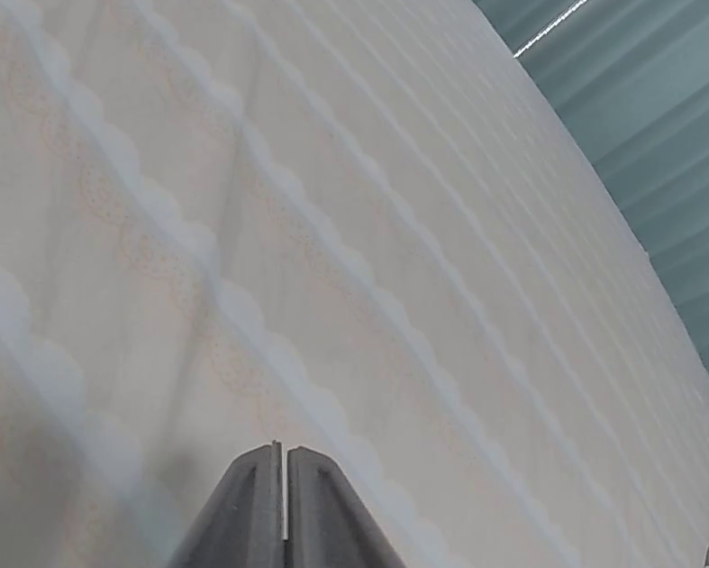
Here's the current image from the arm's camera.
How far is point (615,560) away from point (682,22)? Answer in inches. 53.5 in.
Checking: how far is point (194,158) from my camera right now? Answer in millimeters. 201 mm.
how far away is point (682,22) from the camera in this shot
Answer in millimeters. 1044 mm.
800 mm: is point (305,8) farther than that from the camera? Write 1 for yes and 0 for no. 0
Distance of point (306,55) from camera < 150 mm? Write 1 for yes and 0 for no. 0
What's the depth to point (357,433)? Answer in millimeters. 207 mm.
